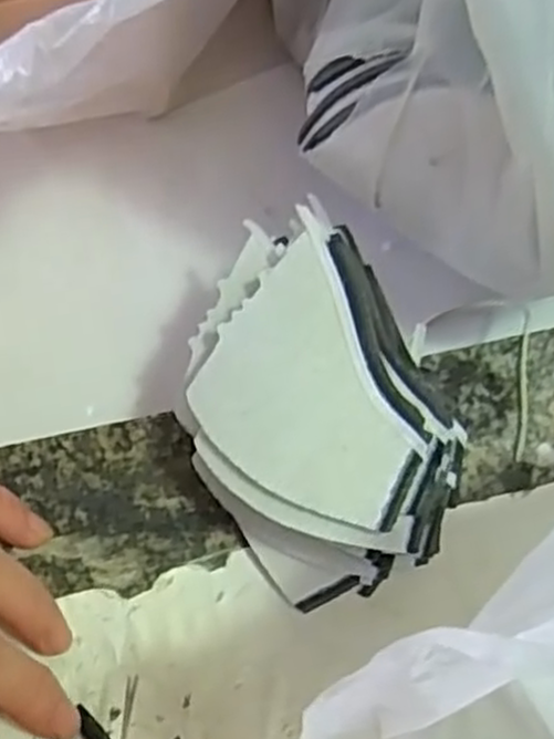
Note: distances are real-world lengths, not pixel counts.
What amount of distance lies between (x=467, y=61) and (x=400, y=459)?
11.8 cm

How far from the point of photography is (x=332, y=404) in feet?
0.850

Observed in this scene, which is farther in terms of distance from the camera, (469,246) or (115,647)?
(469,246)

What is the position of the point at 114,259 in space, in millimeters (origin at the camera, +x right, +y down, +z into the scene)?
(-66, -43, 344)

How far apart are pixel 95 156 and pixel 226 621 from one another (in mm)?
199

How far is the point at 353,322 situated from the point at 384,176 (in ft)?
0.187

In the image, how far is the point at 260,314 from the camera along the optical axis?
272mm

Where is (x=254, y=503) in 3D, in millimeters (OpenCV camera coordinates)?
(-7, 42, 254)

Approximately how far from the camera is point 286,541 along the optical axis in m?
0.272

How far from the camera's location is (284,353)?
0.265 metres

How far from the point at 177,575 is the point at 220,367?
0.237 feet

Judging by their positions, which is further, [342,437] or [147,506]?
[147,506]

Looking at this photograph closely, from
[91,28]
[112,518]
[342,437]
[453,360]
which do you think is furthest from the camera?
[453,360]

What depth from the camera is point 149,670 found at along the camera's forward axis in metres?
0.263

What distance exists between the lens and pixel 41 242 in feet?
1.124

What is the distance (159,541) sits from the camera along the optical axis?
280 mm

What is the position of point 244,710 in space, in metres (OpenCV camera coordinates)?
(-0.010, 0.112, 0.262)

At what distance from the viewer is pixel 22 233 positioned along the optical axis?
1.126 feet

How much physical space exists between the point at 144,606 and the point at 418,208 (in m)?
0.163

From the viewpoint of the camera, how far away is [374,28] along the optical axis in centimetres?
28.5

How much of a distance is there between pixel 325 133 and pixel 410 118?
3.3cm

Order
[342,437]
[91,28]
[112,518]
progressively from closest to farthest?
[91,28] < [342,437] < [112,518]
